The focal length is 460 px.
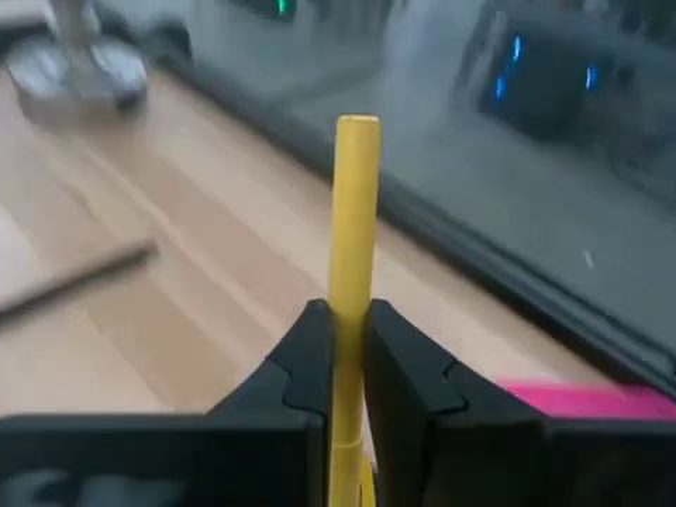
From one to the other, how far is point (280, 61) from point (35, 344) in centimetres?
280.3

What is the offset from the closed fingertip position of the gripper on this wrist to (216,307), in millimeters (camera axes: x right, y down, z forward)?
(-85, 19, 197)

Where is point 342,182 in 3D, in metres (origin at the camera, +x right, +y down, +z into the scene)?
(0.001, -0.017, 0.108)

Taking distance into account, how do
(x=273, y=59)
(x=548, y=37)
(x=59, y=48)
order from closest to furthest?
(x=59, y=48)
(x=548, y=37)
(x=273, y=59)

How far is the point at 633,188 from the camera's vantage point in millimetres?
2501

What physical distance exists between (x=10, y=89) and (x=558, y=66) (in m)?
2.66

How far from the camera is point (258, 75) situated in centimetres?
254.9

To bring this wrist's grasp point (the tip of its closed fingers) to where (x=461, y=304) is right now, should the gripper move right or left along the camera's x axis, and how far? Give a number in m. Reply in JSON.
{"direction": "right", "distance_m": 0.092}

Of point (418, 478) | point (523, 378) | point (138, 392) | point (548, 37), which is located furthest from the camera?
point (548, 37)

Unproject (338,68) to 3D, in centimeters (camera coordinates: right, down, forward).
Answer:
(0.0, -116.3, 287.0)

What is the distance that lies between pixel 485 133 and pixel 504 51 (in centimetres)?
49.4

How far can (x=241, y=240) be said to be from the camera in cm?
36.1

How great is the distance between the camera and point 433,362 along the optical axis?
7.4cm

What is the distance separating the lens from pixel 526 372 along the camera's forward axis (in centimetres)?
32.0

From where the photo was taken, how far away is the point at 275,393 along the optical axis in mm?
62

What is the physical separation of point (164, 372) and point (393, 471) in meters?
0.22

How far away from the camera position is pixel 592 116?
2532 mm

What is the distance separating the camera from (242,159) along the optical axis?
44.2cm

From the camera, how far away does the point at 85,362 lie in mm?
256

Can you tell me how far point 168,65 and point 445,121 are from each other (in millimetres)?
2324

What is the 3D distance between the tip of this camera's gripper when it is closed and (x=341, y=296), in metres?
0.008

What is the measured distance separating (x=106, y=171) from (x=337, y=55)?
9.588ft

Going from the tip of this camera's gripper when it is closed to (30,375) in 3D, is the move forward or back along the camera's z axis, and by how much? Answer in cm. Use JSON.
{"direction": "forward", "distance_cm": 13.3}

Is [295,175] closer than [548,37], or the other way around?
[295,175]

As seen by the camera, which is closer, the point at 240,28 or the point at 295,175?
the point at 295,175

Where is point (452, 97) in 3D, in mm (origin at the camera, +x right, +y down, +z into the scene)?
(701, -960, 2869)

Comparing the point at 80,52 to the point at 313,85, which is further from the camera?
the point at 313,85
